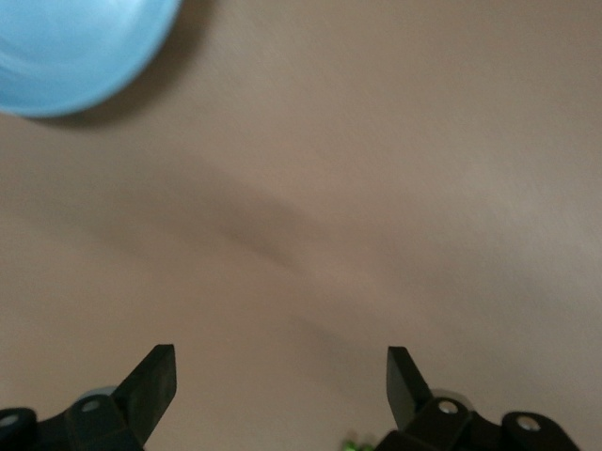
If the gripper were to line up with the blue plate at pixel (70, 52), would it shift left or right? For the blue plate at pixel (70, 52), it's left.
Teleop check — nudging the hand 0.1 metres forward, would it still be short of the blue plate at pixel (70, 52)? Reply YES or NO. NO
